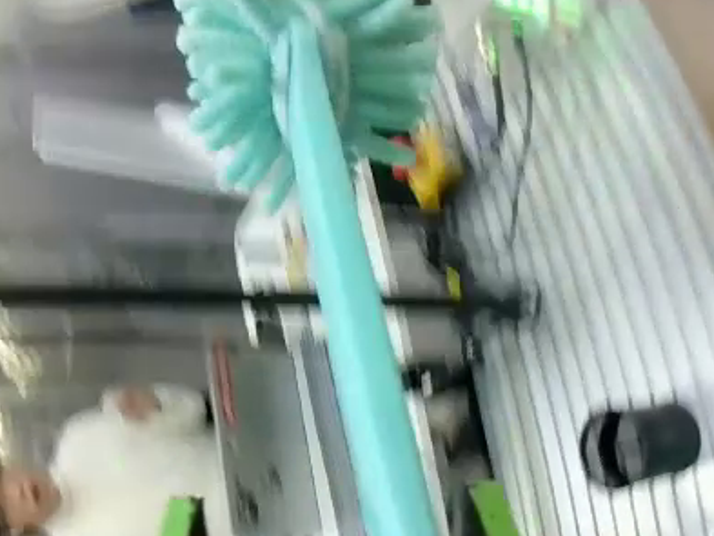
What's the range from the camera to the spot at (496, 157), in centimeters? about 84.5 centimeters
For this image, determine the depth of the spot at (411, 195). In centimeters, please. about 95.2 centimeters
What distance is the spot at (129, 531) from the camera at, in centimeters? about 131.3 centimeters
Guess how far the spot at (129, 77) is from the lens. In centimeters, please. about 319.3 centimeters
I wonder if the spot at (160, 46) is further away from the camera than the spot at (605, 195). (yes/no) yes
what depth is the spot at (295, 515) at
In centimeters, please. about 98.2 centimeters
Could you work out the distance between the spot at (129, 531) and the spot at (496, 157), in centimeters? about 110.7 centimeters
